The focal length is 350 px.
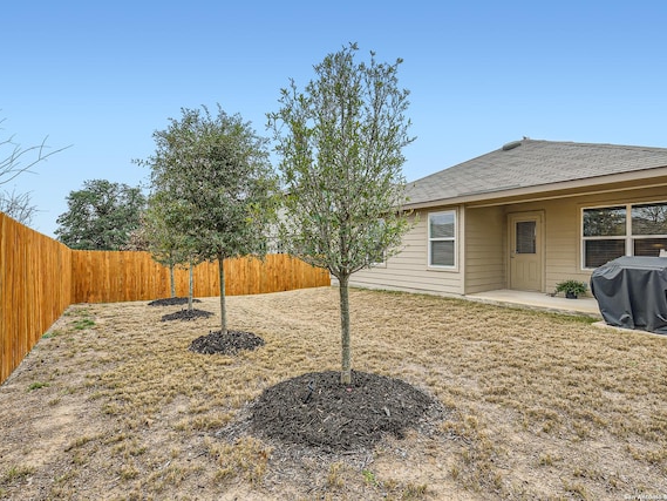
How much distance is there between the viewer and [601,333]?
5.13m

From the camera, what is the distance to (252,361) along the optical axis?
4.46 meters

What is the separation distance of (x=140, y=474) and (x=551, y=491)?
2.44 metres

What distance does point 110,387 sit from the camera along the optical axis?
372cm

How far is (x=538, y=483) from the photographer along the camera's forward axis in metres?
1.97

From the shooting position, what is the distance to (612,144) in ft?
26.5

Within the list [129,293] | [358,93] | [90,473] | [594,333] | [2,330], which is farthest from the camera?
[129,293]

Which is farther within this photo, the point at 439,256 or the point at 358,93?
the point at 439,256

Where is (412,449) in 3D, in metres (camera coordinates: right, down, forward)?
(0.54, 1.37, 2.35)

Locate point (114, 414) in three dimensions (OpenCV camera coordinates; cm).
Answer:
(-188, 141, 307)

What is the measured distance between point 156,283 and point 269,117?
10.4m

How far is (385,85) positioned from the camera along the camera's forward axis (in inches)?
115

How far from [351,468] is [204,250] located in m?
3.87

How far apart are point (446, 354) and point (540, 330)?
2131 millimetres

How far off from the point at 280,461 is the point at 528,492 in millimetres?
1488

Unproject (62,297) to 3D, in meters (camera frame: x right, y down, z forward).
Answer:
(-6.46, 1.12, 8.58)

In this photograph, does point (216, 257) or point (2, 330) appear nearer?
point (2, 330)

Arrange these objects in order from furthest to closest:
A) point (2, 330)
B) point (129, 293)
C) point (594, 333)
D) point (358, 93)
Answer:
point (129, 293) > point (594, 333) > point (2, 330) > point (358, 93)

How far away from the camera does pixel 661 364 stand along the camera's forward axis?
3.86 m

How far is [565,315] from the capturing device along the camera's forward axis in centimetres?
642

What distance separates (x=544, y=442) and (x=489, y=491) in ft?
2.62

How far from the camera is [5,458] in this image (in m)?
2.41
